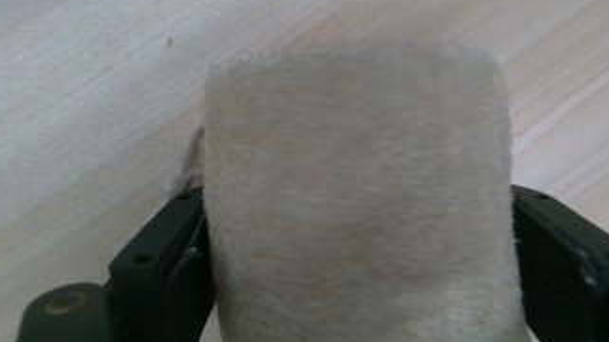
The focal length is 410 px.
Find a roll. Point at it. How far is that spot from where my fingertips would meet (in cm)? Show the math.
Where the fingertips would meet: pixel (354, 211), depth ≈ 11.4 cm
Roll: pixel (357, 232), depth ≈ 6.7 cm
Forward = object depth − fingertip depth = 6.7 − 11.4 = -4.7 cm
Right of the fingertips ≈ -0.3 cm
Down from the fingertips ≈ 0.0 cm
Total distance = √(forward² + right² + down²) = √((-4.7)² + (-0.3)² + 0.0²) = 4.7 cm
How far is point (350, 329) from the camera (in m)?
0.067
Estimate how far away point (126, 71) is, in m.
0.100
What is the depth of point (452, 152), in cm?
6.8
